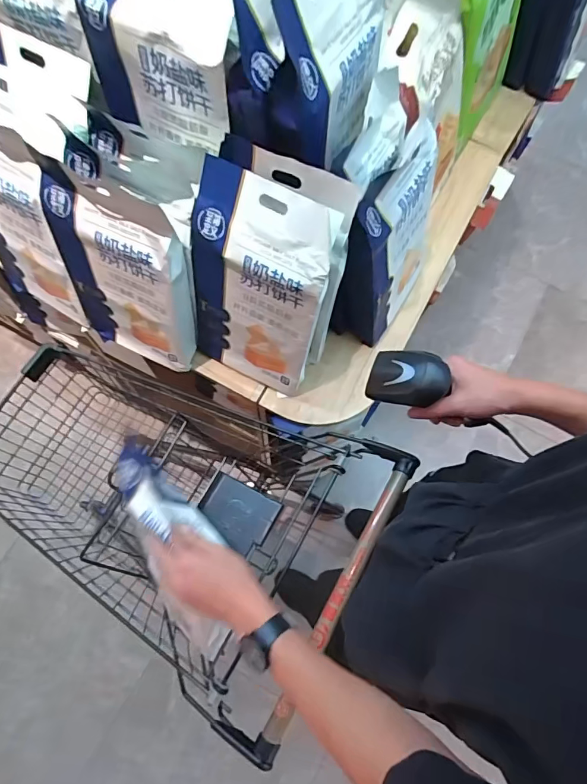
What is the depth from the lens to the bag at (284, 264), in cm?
71.7
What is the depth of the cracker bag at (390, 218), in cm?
75.0
